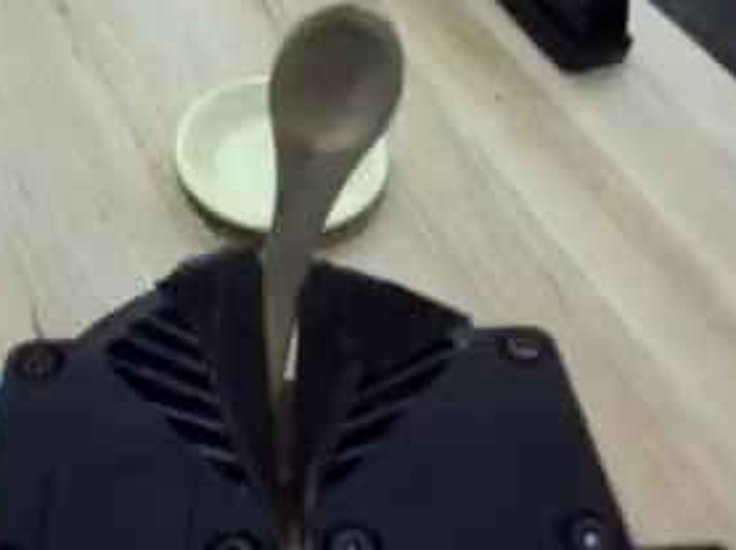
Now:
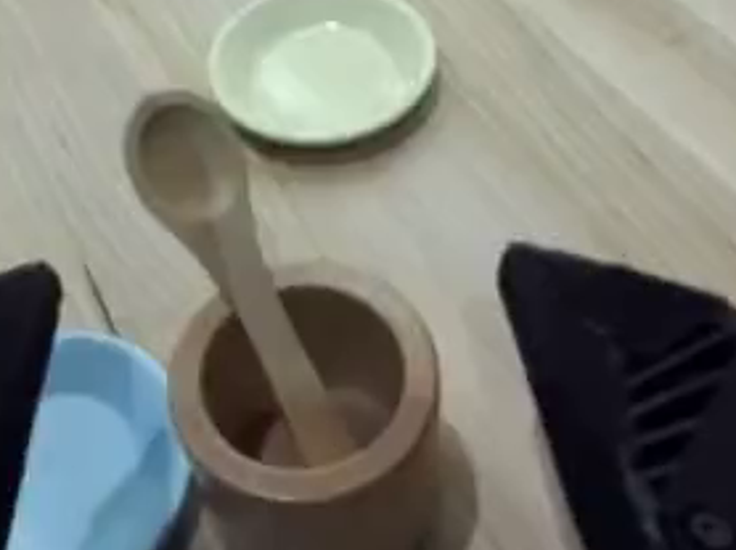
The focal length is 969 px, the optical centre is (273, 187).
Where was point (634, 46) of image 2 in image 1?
[558, 185]
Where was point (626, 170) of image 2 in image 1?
[541, 299]
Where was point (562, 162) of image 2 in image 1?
[486, 283]
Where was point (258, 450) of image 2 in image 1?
hidden
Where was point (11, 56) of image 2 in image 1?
out of view
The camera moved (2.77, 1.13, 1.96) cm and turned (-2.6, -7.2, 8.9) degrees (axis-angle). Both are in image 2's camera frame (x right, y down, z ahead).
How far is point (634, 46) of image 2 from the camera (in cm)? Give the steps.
In image 1: (558, 185)
Lens distortion: small
With the camera's turn undone = (558, 185) rotated by (2.6, 7.2, -8.9) degrees = (689, 84)
Shift in x = 689 − 634 = 55 px
Pixels from centre = 689 − 273 = 416 px
Depth = (focal length × move right − pixels from centre × move ahead) ÷ shift = (969 × 2.77 − 416 × 1.96) ÷ 55 = (2684.13 − 815.36) ÷ 55 = 1868.77 ÷ 55 = 34.0 cm
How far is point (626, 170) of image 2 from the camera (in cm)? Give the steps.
In image 1: (541, 299)
Lens distortion: small
With the camera's turn undone = (541, 299) rotated by (2.6, 7.2, -8.9) degrees = (687, 205)
Shift in x = 687 − 626 = 61 px
Pixels from centre = 687 − 273 = 414 px
Depth = (focal length × move right − pixels from centre × move ahead) ÷ shift = (969 × 2.77 − 414 × 1.96) ÷ 61 = (2684.13 − 811.44) ÷ 61 = 1872.69 ÷ 61 = 30.7 cm
